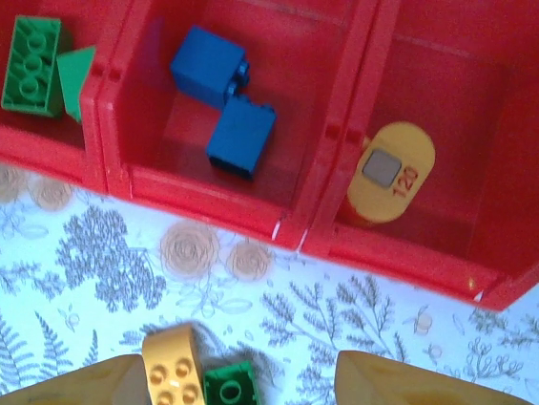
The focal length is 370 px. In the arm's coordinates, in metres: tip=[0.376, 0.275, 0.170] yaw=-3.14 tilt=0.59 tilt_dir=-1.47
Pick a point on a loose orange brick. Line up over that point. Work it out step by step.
Loose orange brick: pixel (174, 379)
Going straight down, the gripper lands at: (253, 317)
Error right in the image ≈ -0.048 m
Error up in the image ≈ -0.035 m
Image right, in the arm's axes = (cos(yaw), sin(yaw)) = (cos(-3.14), sin(-3.14)) = (-1.000, -0.002)
Image up, in the arm's axes = (-sin(yaw), cos(yaw)) = (0.002, -1.000)
Move = error right · image right + error up · image up = -0.048 · (-1.000, -0.002) + (-0.035) · (0.002, -1.000) = (0.048, 0.035) m
Goal = tip + move = (0.376, 0.275) + (0.048, 0.035) = (0.424, 0.310) m
Length of the move = √(0.048² + 0.035²) = 0.059 m
Already lined up (within 0.02 m)? 0.059 ≥ 0.02, so no
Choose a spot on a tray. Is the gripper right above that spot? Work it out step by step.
Tray: pixel (205, 205)
Going straight down, the gripper lands at: (253, 317)
Error right in the image ≈ -0.026 m
Error up in the image ≈ 0.067 m
Image right, in the arm's axes = (cos(yaw), sin(yaw)) = (cos(-3.14), sin(-3.14)) = (-1.000, -0.002)
Image up, in the arm's axes = (-sin(yaw), cos(yaw)) = (0.002, -1.000)
Move = error right · image right + error up · image up = -0.026 · (-1.000, -0.002) + 0.067 · (0.002, -1.000) = (0.026, -0.067) m
Goal = tip + move = (0.376, 0.275) + (0.026, -0.067) = (0.402, 0.208) m
Length of the move = √(0.026² + (-0.067)²) = 0.072 m
Lined up (within 0.02 m)? 0.072 ≥ 0.02, so no
